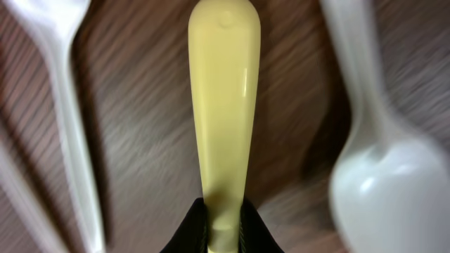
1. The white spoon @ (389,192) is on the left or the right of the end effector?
Right.
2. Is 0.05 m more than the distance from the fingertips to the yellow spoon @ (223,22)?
No.
